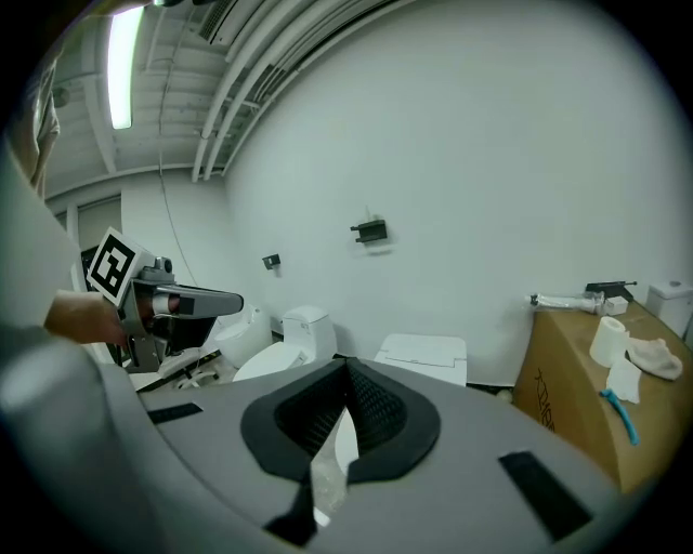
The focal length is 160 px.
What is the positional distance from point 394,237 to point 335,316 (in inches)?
30.22

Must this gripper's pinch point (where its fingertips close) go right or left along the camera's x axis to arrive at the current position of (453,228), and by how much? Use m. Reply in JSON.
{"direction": "right", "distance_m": 0.486}

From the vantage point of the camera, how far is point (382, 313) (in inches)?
39.68

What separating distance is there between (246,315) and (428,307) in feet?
6.098

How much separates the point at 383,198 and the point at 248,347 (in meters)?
1.789

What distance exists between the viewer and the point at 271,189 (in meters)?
1.309

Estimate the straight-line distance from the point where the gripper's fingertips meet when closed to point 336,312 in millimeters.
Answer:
1168

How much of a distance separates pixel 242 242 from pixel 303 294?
4.412ft

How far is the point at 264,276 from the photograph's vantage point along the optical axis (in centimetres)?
180.5

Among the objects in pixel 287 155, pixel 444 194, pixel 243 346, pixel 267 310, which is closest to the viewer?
pixel 444 194

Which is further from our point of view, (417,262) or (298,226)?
(298,226)

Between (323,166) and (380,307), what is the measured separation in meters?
0.989

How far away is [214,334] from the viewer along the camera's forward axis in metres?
1.827

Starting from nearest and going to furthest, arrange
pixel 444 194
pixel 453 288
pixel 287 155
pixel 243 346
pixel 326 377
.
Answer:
pixel 326 377 → pixel 444 194 → pixel 453 288 → pixel 287 155 → pixel 243 346

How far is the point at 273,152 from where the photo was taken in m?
1.161

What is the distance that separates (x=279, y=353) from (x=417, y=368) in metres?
0.812

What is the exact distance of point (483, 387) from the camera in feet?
2.336

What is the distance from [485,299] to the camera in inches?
25.19

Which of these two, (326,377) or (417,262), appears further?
(417,262)

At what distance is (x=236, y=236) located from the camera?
2055 mm

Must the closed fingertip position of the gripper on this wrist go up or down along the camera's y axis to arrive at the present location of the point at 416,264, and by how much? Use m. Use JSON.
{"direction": "up", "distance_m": 0.136}

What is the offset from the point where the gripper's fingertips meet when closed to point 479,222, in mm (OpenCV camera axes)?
(576, -306, 469)

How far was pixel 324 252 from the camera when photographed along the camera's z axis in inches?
45.19

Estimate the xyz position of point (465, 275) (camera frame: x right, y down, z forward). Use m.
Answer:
(0.552, -0.026, 0.674)

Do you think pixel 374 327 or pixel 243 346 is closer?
pixel 374 327

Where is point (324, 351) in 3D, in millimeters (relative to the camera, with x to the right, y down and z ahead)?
(-152, 462, 1020)

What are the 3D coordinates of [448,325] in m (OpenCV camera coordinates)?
(0.541, 0.238, 0.781)
